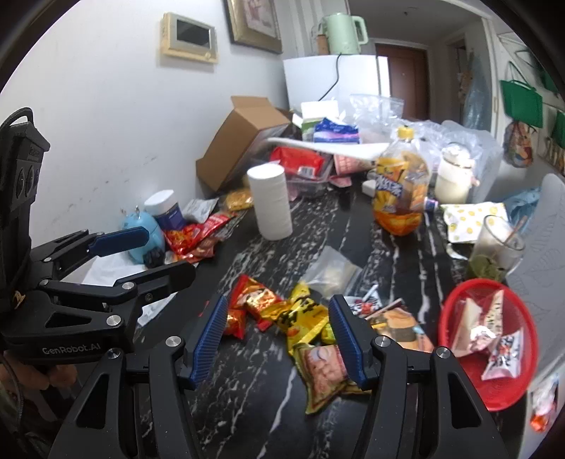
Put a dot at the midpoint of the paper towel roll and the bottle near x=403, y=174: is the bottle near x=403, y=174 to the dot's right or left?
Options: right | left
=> right
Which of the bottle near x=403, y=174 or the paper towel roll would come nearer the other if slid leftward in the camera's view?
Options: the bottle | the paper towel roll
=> the bottle
